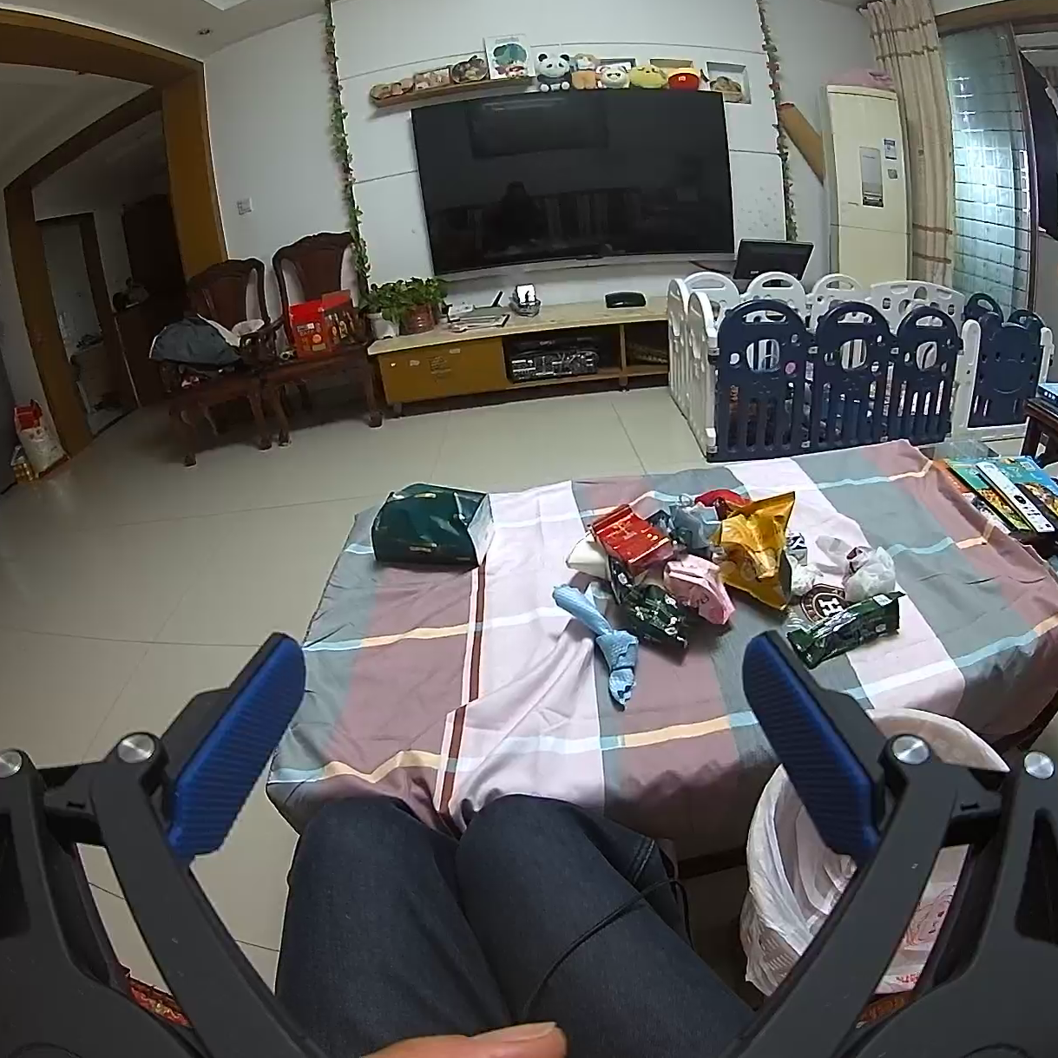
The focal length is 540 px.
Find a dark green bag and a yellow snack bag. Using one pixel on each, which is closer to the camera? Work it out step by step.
Dark green bag: pixel (424, 522), depth ~ 71.6 cm
Yellow snack bag: pixel (752, 535), depth ~ 59.4 cm
Comparison: 59.4 < 71.6
Closer to the camera: yellow snack bag
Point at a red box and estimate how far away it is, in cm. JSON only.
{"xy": [324, 323], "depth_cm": 240.8}
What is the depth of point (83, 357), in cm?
351.8
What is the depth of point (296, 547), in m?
1.748
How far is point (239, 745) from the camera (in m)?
0.085
